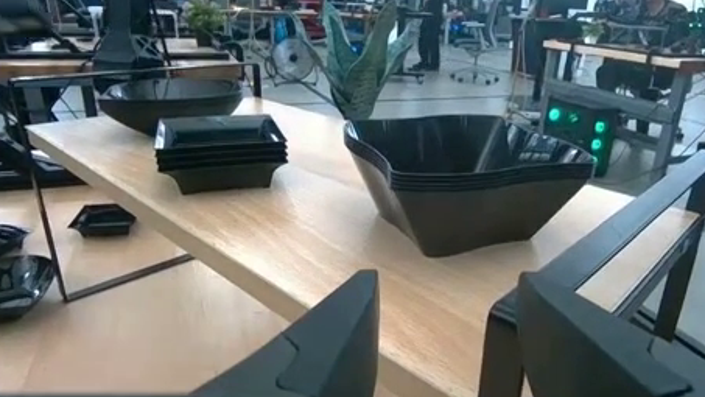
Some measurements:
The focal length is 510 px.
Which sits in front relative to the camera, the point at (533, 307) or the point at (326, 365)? Checking the point at (533, 307) against the point at (326, 365), the one with less depth is the point at (326, 365).
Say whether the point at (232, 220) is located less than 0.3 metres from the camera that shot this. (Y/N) Y
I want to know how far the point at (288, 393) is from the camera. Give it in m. The z-distance from the camera to the point at (288, 393) is 0.059 metres.
